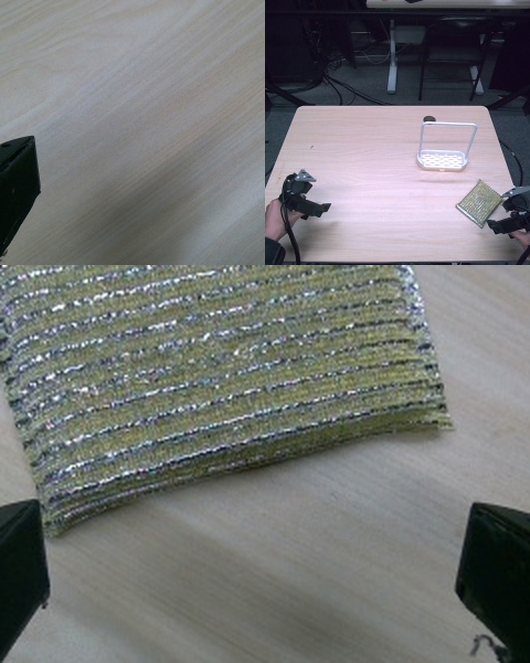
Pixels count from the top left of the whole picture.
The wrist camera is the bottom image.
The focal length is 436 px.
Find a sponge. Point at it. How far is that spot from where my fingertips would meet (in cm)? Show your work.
Where the fingertips would meet: pixel (247, 514), depth ≈ 11.2 cm
Sponge: pixel (211, 370), depth ≈ 13.3 cm
Forward = object depth - fingertip depth = 13.3 - 11.2 = 2.1 cm
Right of the fingertips ≈ -1.0 cm
Down from the fingertips ≈ -4.3 cm
Distance = √(forward² + right² + down²) = √(2.1² + (-1.0)² + (-4.3)²) = 4.9 cm
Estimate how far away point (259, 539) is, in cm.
13.0
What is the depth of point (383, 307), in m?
0.14
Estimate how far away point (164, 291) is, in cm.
13.7
